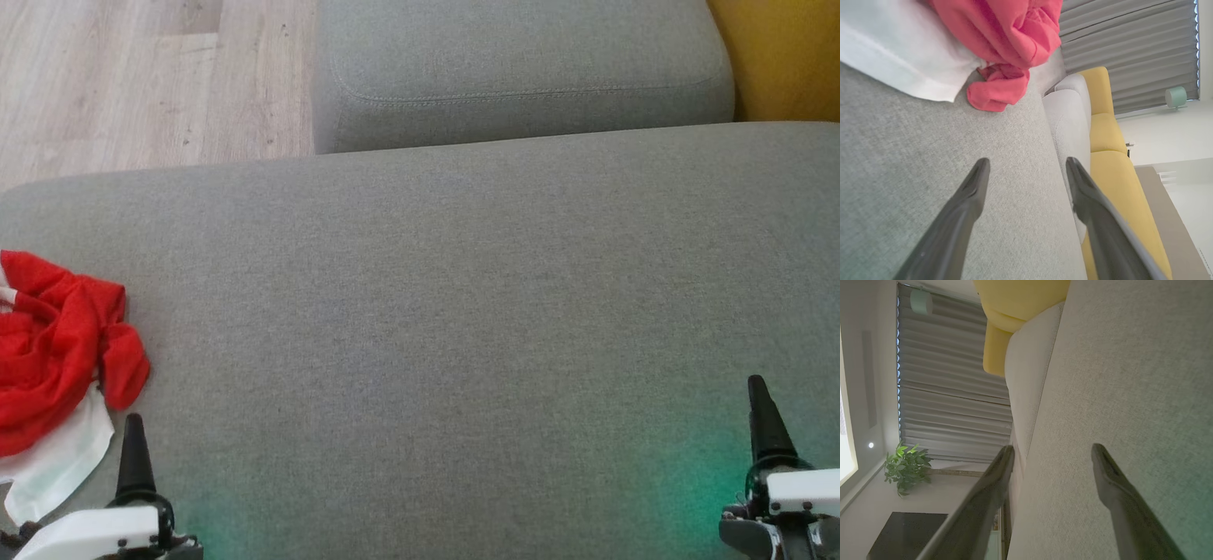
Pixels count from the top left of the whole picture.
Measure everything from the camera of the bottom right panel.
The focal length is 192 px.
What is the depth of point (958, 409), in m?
3.622
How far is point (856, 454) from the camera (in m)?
2.871
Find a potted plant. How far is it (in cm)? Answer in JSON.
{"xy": [906, 467], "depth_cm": 293.0}
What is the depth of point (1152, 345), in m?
0.129
